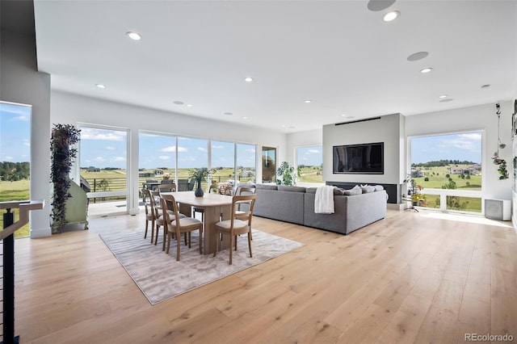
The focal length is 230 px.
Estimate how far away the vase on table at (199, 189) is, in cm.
374.2
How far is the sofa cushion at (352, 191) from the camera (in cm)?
441.2
